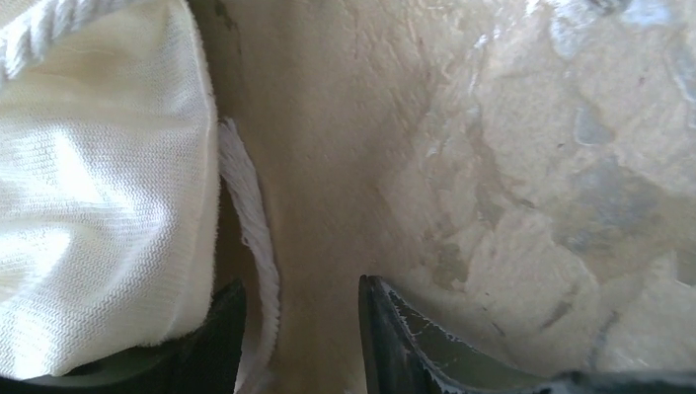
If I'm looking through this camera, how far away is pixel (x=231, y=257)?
192mm
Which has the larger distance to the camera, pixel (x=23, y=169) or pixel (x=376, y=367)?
Pixel (x=376, y=367)
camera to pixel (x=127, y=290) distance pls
72mm
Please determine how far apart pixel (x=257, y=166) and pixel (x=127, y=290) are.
108mm
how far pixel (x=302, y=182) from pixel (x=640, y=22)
110mm
